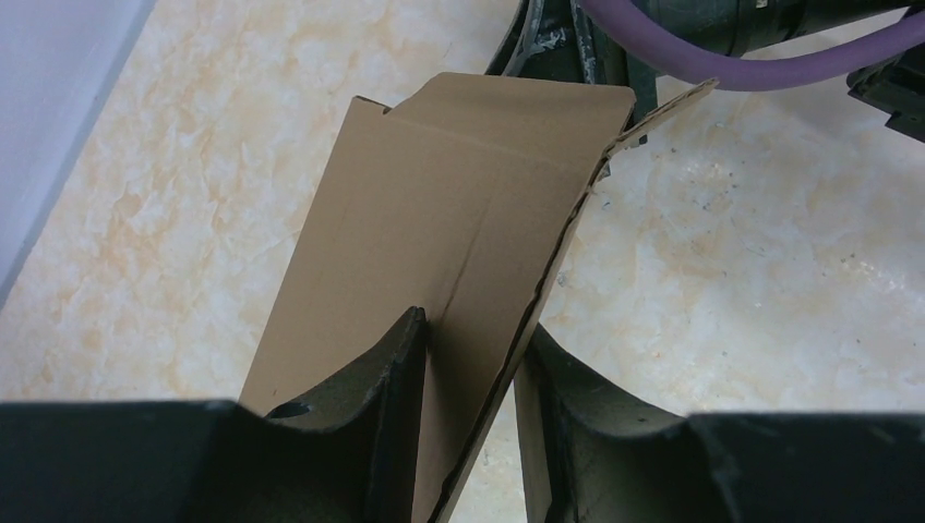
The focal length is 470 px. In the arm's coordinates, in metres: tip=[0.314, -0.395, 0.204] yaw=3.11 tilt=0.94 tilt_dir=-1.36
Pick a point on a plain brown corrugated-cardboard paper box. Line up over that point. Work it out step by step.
Plain brown corrugated-cardboard paper box: at (460, 173)
Spot straight below the gripper: (470, 322)
Gap right in the picture: about -0.001 m
Gap up in the picture: about 0.047 m
Picture right, in the arm's axes = (cos(yaw), sin(yaw)) = (cos(3.11), sin(3.11)) = (-1.000, 0.032)
Picture up, in the arm's axes = (-sin(yaw), cos(yaw)) = (-0.032, -1.000)
Move = gap right * picture right + gap up * picture up = -0.001 * (-1.000, 0.032) + 0.047 * (-0.032, -1.000) = (-0.001, -0.047) m
Target = tip + move = (0.314, -0.395) + (-0.001, -0.047) = (0.313, -0.442) m
Distance to move = sqrt((-0.001)^2 + (-0.047)^2) = 0.047 m
Lined up before moving (within 0.02 m)? 0.047 >= 0.02, so no
